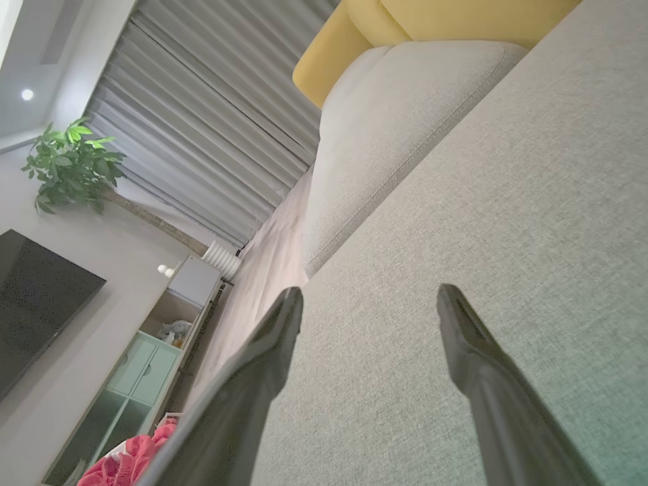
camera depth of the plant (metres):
2.90
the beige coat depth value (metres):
not found
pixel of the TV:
(1, 317)
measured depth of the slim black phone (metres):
can't see any slim black phone
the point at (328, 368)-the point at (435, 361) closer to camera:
point at (435, 361)
